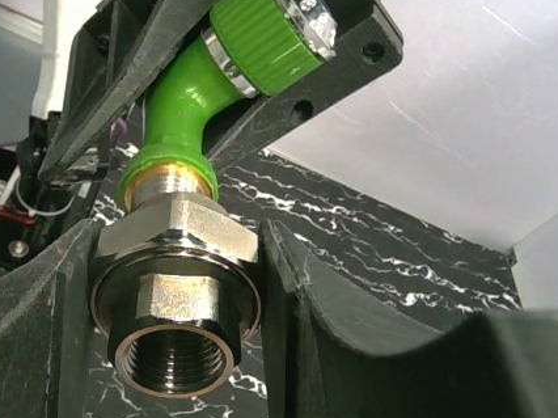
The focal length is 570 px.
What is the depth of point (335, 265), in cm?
79.4
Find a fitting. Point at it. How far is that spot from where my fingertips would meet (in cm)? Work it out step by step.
Where the fingertips would meet: at (179, 233), depth ≈ 14.9 cm
Fitting: at (174, 303), depth ≈ 11.3 cm
Forward = object depth − fingertip depth = 11.3 − 14.9 = -3.6 cm
Right of the fingertips ≈ 0.1 cm
Down from the fingertips ≈ 1.0 cm
Total distance = √(forward² + right² + down²) = √((-3.6)² + 0.1² + 1.0²) = 3.7 cm
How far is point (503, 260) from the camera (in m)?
0.972
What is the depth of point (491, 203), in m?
0.964
